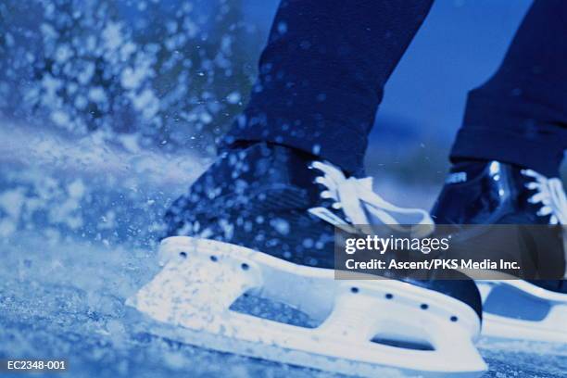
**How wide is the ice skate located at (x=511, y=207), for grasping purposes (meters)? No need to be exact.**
0.12 m

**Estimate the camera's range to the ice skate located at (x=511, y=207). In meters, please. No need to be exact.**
1.02 m

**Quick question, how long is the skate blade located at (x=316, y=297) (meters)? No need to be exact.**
0.26 m

